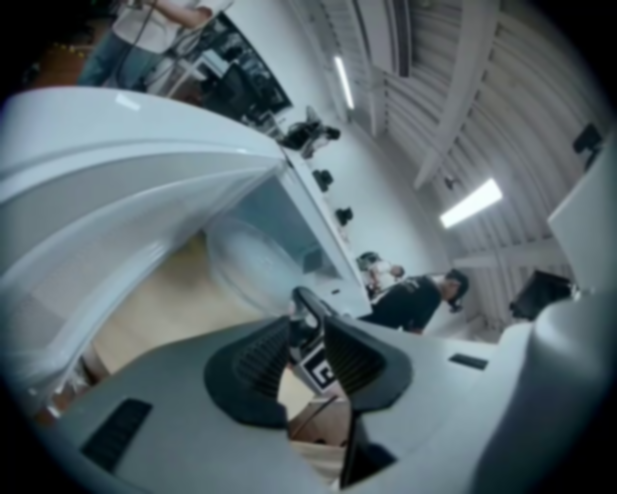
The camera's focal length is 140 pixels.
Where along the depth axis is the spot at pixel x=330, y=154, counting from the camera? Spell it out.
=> three hundred thirty-eight centimetres
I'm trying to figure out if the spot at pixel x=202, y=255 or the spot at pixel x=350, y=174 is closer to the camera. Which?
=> the spot at pixel x=202, y=255
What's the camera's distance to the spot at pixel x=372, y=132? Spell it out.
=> two hundred ninety-one centimetres
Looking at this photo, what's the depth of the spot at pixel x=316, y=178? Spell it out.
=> two hundred ninety-two centimetres
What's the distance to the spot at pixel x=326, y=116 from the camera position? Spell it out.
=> three hundred forty-seven centimetres
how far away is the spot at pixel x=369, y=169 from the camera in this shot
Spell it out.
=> two hundred ninety-nine centimetres
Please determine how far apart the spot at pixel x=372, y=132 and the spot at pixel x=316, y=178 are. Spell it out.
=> two hundred one centimetres
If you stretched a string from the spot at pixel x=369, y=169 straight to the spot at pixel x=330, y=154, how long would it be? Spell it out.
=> one hundred eleven centimetres
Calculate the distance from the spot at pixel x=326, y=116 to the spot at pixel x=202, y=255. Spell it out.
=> five hundred twelve centimetres
